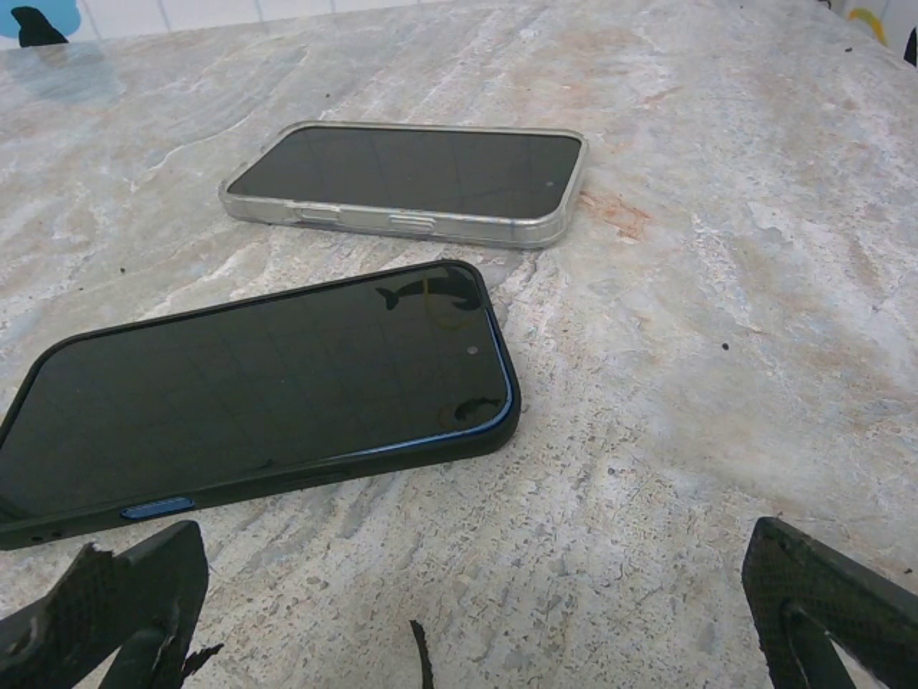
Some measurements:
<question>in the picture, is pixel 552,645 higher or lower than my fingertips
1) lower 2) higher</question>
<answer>1)</answer>
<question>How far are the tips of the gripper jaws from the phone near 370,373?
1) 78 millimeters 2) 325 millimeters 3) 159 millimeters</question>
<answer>1)</answer>
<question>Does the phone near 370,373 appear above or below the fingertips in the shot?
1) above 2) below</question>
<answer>1)</answer>
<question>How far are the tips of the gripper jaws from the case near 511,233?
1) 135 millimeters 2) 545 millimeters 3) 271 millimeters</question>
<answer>1)</answer>
